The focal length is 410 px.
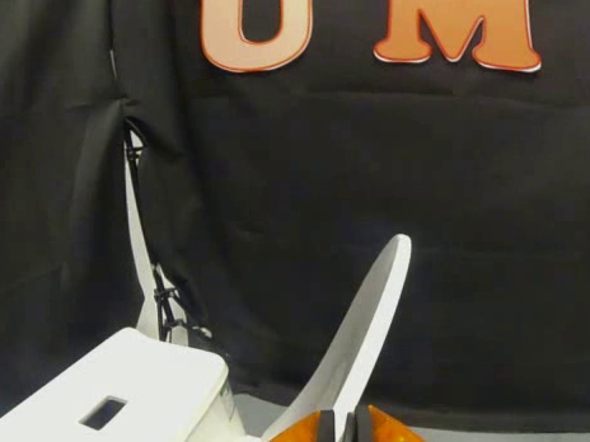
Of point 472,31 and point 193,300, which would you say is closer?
point 472,31

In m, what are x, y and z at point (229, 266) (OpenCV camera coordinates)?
(-0.204, 0.157, 1.250)

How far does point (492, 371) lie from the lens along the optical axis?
3.372 feet

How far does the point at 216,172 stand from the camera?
3.748 feet

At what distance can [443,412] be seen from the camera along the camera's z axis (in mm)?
1135

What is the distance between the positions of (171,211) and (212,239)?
181 mm

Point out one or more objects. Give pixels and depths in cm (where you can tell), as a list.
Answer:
- tank (96,435): 39.0 cm
- lid (363,333)

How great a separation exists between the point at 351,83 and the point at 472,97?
28.3cm

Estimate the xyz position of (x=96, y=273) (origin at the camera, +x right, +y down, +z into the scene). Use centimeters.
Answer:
(-62.3, 17.8, 115.7)

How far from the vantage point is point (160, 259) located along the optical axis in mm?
1349

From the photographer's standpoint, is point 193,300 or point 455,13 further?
point 193,300

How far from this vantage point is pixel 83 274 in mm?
1100

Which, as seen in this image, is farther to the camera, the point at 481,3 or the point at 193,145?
the point at 193,145

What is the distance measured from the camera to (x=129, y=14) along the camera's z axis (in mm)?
996

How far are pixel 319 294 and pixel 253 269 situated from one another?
0.214m

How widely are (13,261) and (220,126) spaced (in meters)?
0.692

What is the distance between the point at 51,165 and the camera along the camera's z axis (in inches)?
37.14

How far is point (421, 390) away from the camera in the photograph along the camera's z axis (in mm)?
1136
